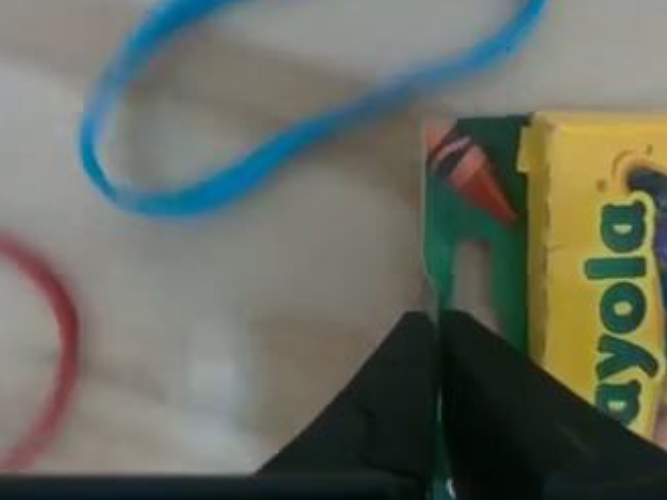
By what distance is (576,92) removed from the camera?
107 mm

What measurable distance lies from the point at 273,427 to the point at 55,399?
0.037 meters

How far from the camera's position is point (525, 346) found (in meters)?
0.108

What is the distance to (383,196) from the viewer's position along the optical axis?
0.110 meters

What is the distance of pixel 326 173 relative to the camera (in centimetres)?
10.9

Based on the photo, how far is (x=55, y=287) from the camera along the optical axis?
112 millimetres

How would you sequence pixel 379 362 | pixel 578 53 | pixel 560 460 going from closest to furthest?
1. pixel 560 460
2. pixel 379 362
3. pixel 578 53

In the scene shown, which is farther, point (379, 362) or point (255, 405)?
point (255, 405)

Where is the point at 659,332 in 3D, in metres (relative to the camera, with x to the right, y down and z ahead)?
(0.053, 0.013, 0.103)

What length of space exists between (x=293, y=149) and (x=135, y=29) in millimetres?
32

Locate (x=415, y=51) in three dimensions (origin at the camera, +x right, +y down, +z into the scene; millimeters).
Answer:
(14, -33, 106)

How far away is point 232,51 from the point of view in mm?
107

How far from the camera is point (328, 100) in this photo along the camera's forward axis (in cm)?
10.8

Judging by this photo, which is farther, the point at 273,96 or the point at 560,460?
the point at 273,96

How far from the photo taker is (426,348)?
0.090 metres

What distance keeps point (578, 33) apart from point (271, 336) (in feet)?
0.238
